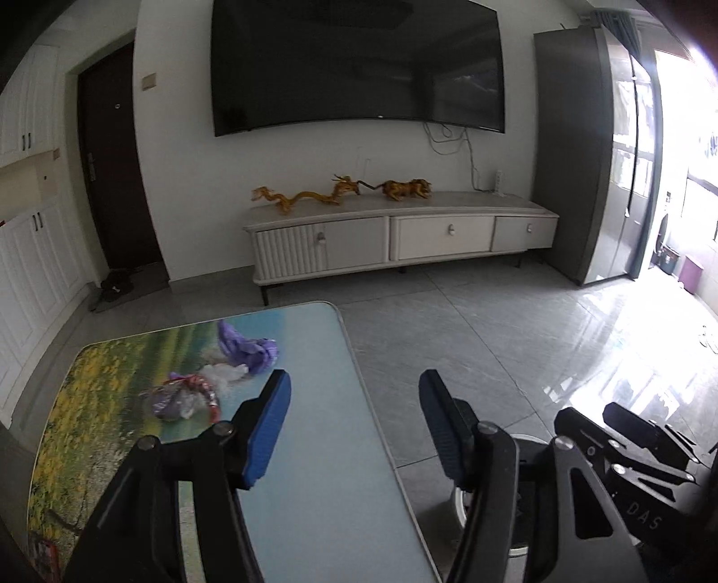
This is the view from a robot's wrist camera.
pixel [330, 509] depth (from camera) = 20 cm
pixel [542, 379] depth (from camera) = 83 cm
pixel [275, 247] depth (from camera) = 112 cm
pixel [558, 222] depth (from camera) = 139 cm
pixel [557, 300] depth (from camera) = 123 cm
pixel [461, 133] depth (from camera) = 126 cm
